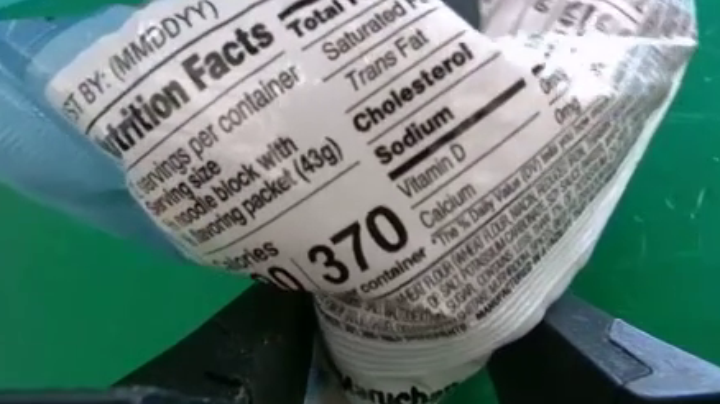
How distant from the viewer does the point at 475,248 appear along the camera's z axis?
6.6 cm

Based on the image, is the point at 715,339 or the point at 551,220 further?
the point at 715,339

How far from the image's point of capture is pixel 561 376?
0.074m

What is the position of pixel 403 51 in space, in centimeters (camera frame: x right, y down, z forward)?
(0.5, -1.7, 6.1)

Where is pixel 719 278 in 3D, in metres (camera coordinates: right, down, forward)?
(0.071, 0.015, 0.106)

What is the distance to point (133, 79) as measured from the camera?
60 mm

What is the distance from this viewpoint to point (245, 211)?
0.063 m

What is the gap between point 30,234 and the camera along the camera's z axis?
0.195 metres

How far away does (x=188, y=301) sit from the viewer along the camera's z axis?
151 mm

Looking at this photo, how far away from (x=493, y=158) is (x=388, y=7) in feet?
0.070

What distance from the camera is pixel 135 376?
6.1cm

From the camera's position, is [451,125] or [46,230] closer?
[451,125]

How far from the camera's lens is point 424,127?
62 mm

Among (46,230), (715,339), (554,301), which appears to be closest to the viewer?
(554,301)

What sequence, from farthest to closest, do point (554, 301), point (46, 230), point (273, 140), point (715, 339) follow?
point (46, 230), point (715, 339), point (554, 301), point (273, 140)

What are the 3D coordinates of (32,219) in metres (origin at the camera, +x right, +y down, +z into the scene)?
(-0.124, 0.006, 0.200)

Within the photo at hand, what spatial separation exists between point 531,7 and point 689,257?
0.239ft

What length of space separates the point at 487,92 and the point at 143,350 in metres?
0.126

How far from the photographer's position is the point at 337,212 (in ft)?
0.206

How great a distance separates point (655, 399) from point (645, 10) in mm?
48

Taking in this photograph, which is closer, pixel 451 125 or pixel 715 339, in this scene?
pixel 451 125

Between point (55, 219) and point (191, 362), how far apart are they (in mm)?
161

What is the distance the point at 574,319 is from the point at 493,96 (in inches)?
1.42
